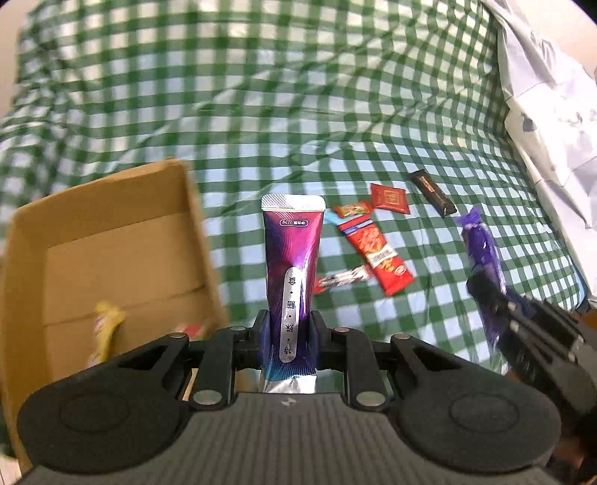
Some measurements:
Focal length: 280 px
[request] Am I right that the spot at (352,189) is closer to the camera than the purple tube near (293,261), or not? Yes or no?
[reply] No.
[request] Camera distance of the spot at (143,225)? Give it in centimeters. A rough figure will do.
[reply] About 37cm.
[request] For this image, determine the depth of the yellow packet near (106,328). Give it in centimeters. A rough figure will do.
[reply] It's 27cm away.
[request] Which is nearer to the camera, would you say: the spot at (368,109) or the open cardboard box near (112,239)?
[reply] Closer: the open cardboard box near (112,239)
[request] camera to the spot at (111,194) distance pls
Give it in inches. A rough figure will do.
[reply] Roughly 12in.
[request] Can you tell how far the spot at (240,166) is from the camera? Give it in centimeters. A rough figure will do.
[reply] Approximately 49cm.
